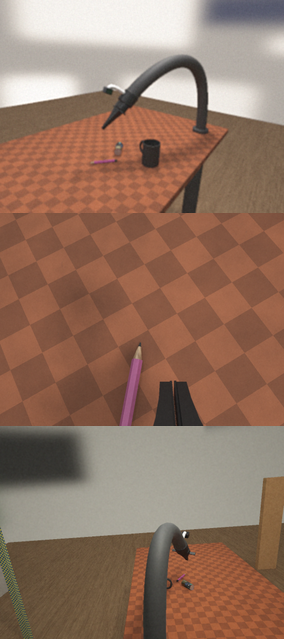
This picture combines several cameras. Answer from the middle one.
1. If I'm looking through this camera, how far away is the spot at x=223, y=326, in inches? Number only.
10.6
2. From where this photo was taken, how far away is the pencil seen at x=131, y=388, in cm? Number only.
24.8
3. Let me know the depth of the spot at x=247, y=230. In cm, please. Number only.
30.4
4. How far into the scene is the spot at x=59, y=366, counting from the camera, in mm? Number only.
272
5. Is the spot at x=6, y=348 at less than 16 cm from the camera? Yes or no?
no
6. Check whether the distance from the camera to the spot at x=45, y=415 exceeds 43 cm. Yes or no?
no
